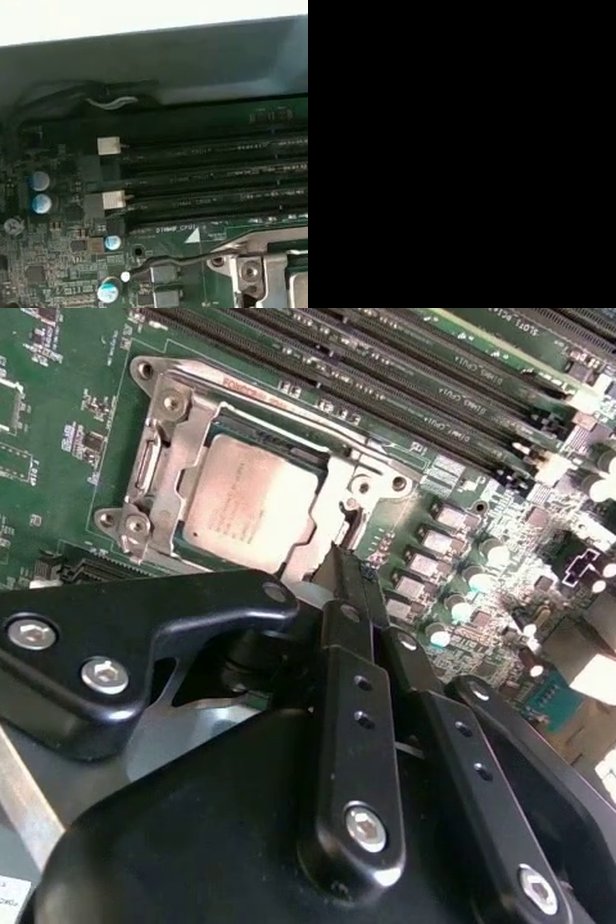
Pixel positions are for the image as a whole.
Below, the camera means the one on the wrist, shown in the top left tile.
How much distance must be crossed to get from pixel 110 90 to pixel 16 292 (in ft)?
0.31

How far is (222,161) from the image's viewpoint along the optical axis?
0.649 feet

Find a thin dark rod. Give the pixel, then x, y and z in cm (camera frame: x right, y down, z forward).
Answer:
(174,260), at (0.9, 4.3, 19.9)

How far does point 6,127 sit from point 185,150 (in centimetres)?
6.7

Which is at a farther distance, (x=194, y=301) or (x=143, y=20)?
(x=194, y=301)

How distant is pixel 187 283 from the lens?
7.87 inches

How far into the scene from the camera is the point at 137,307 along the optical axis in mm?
203

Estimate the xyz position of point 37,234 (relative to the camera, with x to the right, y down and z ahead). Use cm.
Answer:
(-4.7, 3.3, 21.0)

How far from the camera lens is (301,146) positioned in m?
0.19

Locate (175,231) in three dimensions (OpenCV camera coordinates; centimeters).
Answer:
(0.9, 3.2, 20.1)

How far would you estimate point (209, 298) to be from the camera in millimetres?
198

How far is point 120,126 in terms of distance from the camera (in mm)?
205

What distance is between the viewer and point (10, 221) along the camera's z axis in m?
0.21

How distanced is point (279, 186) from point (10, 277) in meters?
0.12

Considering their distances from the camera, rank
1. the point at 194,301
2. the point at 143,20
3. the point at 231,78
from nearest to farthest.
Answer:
the point at 143,20
the point at 231,78
the point at 194,301

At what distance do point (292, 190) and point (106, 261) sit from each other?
82 millimetres

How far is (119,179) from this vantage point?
186 millimetres
